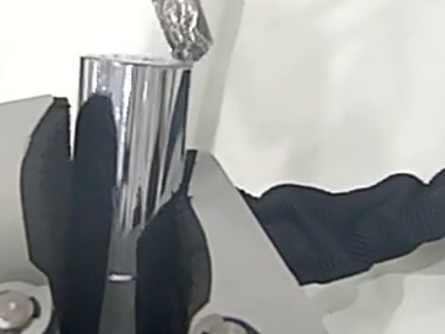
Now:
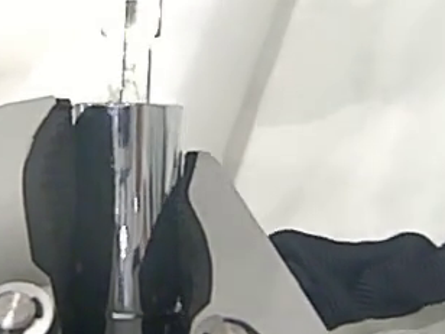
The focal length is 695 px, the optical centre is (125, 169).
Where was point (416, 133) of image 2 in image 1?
[387, 80]
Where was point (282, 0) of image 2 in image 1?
out of view
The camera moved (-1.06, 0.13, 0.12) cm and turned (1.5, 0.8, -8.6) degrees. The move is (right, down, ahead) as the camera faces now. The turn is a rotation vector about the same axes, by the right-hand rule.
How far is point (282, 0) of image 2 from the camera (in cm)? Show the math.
Same point in image 1: out of view, so can't triangulate
Estimated depth ≈ 30.1 cm
